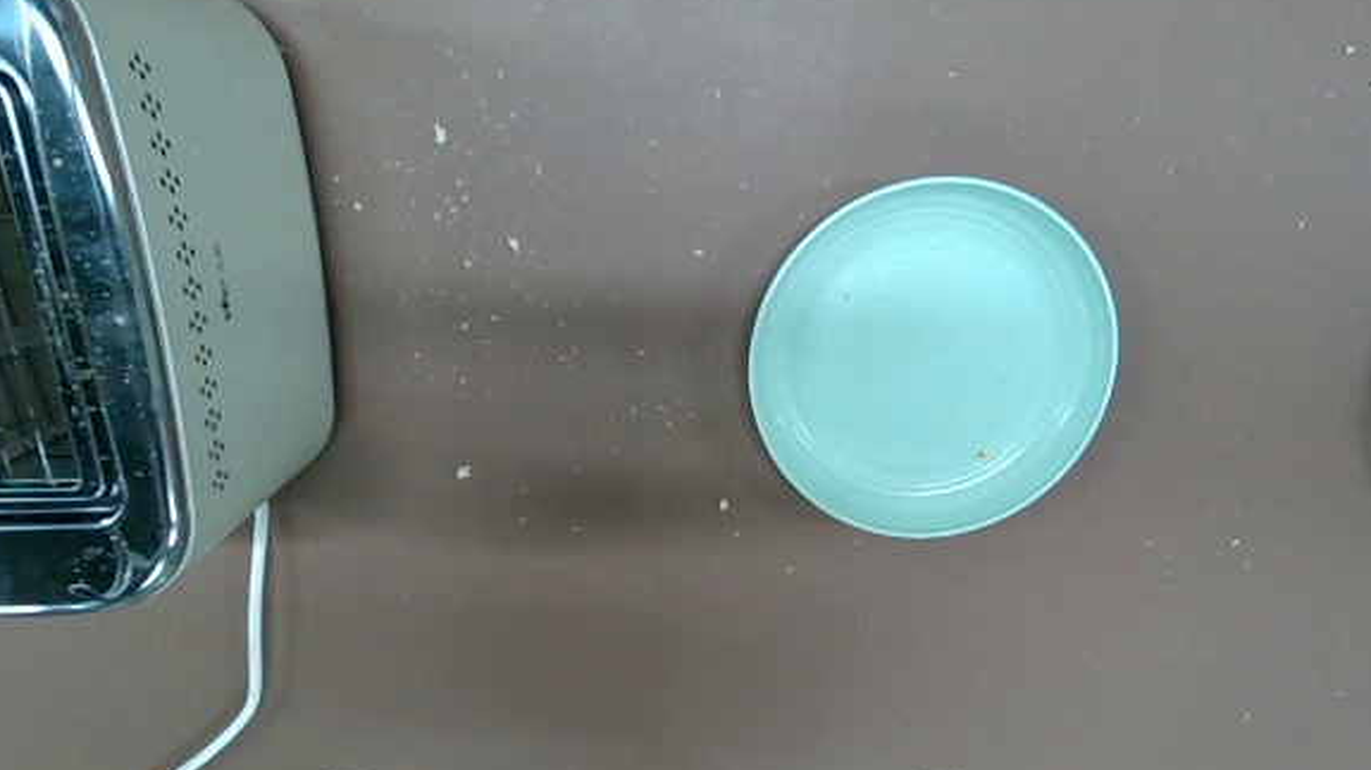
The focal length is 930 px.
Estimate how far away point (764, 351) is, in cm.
50.0
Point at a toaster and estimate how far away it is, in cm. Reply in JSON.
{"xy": [137, 392], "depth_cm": 33.1}
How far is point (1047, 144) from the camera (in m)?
0.481
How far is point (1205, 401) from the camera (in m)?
0.529
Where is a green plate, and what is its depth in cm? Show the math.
Location: (935, 344)
Opposite edges: (800, 490), (1066, 224)
Size in pixels = √((1066 − 800)² + (490 − 224)²) = 376 px
Real size ≈ 20.0 cm
Depth = focal length × real size / size in pixels = 930 × 20.0 / 376 = 49.5 cm
